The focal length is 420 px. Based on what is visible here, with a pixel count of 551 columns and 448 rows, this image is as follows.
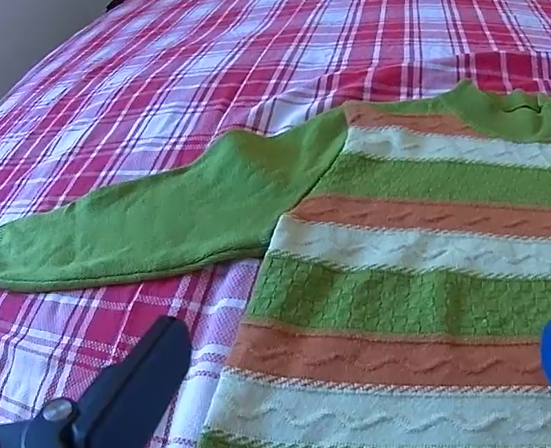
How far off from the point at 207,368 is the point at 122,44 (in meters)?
0.769

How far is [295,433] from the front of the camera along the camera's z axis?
0.211m

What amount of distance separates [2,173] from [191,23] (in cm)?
48.8

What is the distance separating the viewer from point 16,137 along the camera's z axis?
60.7 centimetres

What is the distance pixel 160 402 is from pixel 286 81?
472 mm

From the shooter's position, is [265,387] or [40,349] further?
[40,349]

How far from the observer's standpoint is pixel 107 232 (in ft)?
1.242

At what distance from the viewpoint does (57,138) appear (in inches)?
21.78

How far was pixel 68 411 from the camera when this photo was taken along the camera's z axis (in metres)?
0.073

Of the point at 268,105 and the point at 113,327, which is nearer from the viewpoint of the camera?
the point at 113,327

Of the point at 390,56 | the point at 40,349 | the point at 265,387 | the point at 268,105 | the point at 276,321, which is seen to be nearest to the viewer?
the point at 265,387

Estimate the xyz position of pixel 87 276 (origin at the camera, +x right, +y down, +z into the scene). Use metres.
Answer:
(-0.165, 0.046, 0.339)

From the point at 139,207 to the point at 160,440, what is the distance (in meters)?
0.220

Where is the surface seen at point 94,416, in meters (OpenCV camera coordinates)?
(-0.038, 0.038, 0.073)

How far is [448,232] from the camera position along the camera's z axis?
0.926 ft

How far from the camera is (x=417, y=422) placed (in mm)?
196

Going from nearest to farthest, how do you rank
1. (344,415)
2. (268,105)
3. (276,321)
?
(344,415) < (276,321) < (268,105)

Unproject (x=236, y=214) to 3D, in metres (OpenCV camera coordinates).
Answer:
(-0.032, -0.007, 0.350)

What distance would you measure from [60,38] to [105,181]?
1768 mm

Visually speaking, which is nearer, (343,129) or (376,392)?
(376,392)

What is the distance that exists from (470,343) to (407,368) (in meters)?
0.040

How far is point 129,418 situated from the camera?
0.267 ft

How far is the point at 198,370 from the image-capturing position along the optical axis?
26.1cm
